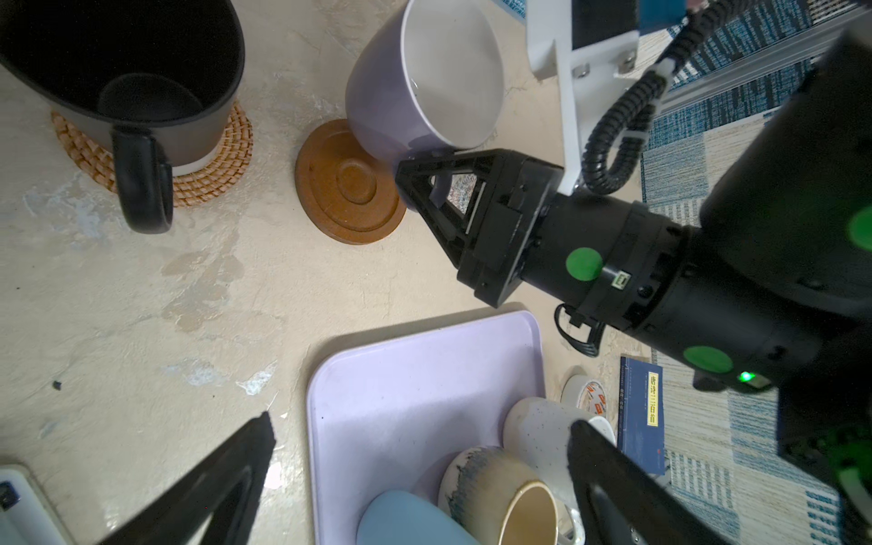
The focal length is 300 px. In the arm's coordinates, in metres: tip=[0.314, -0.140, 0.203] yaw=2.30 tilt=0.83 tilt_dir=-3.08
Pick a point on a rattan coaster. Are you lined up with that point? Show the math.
Rattan coaster: pixel (221, 160)
Spot straight below the gripper: (286, 362)
Offset right in the image ≈ -0.056 m
Offset up in the image ≈ 0.143 m
Image right, in the arm's axes = (cos(yaw), sin(yaw)) = (cos(2.30), sin(2.30)) = (-0.666, 0.746)
Image up, in the arm's axes = (-sin(yaw), cos(yaw)) = (-0.746, -0.666)
Move = offset right * image right + offset up * image up = -0.056 * (-0.666, 0.746) + 0.143 * (-0.746, -0.666) = (-0.069, -0.137) m
Goal = tip + move = (0.314, -0.140) + (-0.069, -0.137) = (0.245, -0.277) m
Distance to move = sqrt((-0.069)^2 + (-0.137)^2) = 0.153 m
Lined up (within 0.02 m)? 0.153 >= 0.02, so no
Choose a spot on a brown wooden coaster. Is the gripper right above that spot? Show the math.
Brown wooden coaster: pixel (349, 184)
Spot straight below the gripper: (286, 362)
Offset right in the image ≈ 0.043 m
Offset up in the image ≈ 0.148 m
Image right, in the arm's axes = (cos(yaw), sin(yaw)) = (cos(2.30), sin(2.30)) = (-0.666, 0.746)
Image up, in the arm's axes = (-sin(yaw), cos(yaw)) = (-0.746, -0.666)
Move = offset right * image right + offset up * image up = 0.043 * (-0.666, 0.746) + 0.148 * (-0.746, -0.666) = (-0.139, -0.066) m
Goal = tip + move = (0.314, -0.140) + (-0.139, -0.066) = (0.175, -0.206) m
Distance to move = sqrt((-0.139)^2 + (-0.066)^2) = 0.154 m
Lined up (within 0.02 m)? 0.154 >= 0.02, so no
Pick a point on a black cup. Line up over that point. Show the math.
Black cup: pixel (123, 71)
Spot straight below the gripper: (286, 362)
Offset right in the image ≈ -0.113 m
Offset up in the image ≈ 0.181 m
Image right, in the arm's axes = (cos(yaw), sin(yaw)) = (cos(2.30), sin(2.30)) = (-0.666, 0.746)
Image up, in the arm's axes = (-sin(yaw), cos(yaw)) = (-0.746, -0.666)
Move = offset right * image right + offset up * image up = -0.113 * (-0.666, 0.746) + 0.181 * (-0.746, -0.666) = (-0.060, -0.205) m
Goal = tip + move = (0.314, -0.140) + (-0.060, -0.205) = (0.254, -0.345) m
Distance to move = sqrt((-0.060)^2 + (-0.205)^2) = 0.214 m
Lined up before the move (within 0.02 m)? 0.214 >= 0.02, so no
